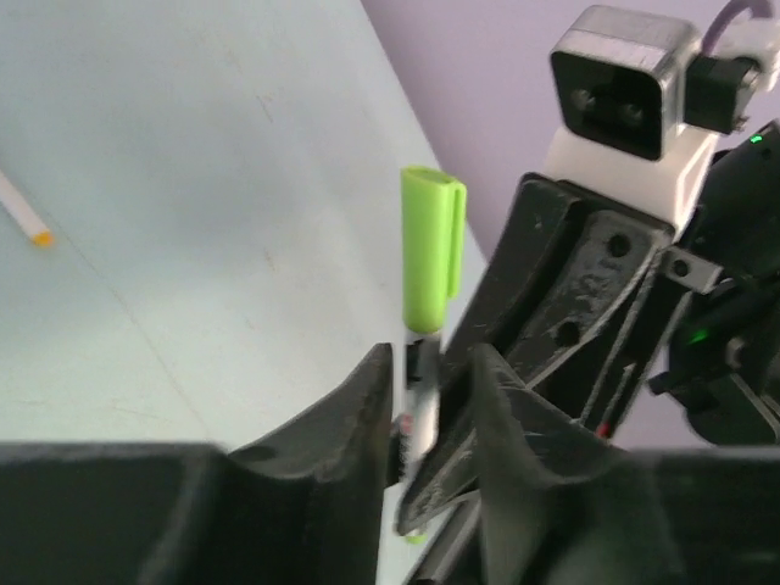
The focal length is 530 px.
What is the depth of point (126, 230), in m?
0.317
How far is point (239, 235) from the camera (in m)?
0.382
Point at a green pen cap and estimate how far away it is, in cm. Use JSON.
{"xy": [432, 189], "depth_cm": 12.1}
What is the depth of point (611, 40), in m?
0.164
